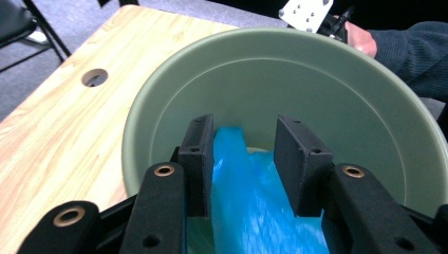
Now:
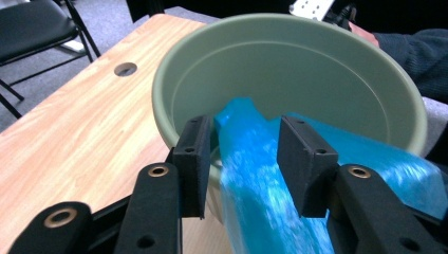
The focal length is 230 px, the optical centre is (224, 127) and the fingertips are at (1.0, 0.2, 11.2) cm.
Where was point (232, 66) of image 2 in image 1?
[220, 86]
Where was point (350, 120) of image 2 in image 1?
[353, 144]
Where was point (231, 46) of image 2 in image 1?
[223, 64]
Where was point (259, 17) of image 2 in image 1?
[253, 32]
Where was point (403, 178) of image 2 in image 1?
out of view
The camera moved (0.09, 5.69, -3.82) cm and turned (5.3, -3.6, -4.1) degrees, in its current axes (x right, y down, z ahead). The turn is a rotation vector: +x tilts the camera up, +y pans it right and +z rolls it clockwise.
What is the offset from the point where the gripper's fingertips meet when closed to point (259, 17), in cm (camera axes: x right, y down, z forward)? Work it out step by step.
Match in image 1: (253, 32)
Lens distortion: small
Without the rotation = (253, 32) rotated by (-5.3, 3.6, 4.1) degrees = (272, 58)
Parallax in y = 58 - 17 = 41 px
Pixels from centre = 58 - 127 = -69 px
Depth = (focal length * move down - pixels from centre * move ahead) / parallax = (230 * 5.69 - (-69) * (-3.82)) / 41 = (1308.7 - 263.58) / 41 = 1045.12 / 41 = 25.5 cm
Right of the camera = (x - centre x) * depth / focal length = (259 - 224) * 25.5 / 230 = 3.9 cm
Down from the camera = (y - centre y) * depth / focal length = (17 - 127) * 25.5 / 230 = -12.2 cm
Offset = (right, down, depth) - fingertips = (3.9, -12.2, 25.5) - (1.0, 0.2, 11.2) = (2.9, -12.4, 14.3) cm
Between the fingers? no
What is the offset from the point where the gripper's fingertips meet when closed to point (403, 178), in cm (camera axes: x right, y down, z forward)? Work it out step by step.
Match in image 1: out of view, so can't triangulate
Estimated depth ~ 11.8 cm
Right of the camera = (x - centre x) * depth / focal length = (403 - 224) * 11.8 / 230 = 9.2 cm
Down from the camera = (y - centre y) * depth / focal length = (178 - 127) * 11.8 / 230 = 2.6 cm
Offset = (right, down, depth) - fingertips = (9.2, 2.6, 11.8) - (1.0, 0.2, 11.2) = (8.2, 2.4, 0.6) cm
Between the fingers? no
